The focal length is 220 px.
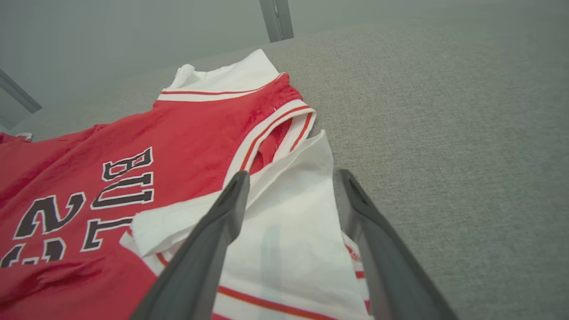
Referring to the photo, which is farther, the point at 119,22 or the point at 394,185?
the point at 119,22

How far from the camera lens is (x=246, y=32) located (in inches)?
25.82

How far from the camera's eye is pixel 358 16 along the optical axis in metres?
0.62

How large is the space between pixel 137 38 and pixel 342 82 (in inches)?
28.97

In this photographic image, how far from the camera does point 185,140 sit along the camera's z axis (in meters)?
0.21

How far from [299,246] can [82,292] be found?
0.537 ft

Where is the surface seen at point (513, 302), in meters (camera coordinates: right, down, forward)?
(0.116, 0.073, 0.103)

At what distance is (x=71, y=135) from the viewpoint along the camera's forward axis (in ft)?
0.94

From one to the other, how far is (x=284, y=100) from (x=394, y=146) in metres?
0.10

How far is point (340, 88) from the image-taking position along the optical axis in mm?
228

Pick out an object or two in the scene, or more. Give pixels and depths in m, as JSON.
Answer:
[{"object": "folded-back white sleeve", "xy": [284, 231], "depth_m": 0.133}]

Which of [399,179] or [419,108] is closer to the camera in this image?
[399,179]

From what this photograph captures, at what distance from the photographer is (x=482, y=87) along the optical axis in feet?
0.63

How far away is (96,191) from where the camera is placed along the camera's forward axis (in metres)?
0.20

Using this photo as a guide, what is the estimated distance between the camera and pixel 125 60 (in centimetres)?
72.0

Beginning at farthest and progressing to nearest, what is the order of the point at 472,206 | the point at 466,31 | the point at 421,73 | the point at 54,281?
1. the point at 466,31
2. the point at 421,73
3. the point at 54,281
4. the point at 472,206

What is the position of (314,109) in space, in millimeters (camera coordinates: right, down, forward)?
(30, -48, 213)

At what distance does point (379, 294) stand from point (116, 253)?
0.18 metres
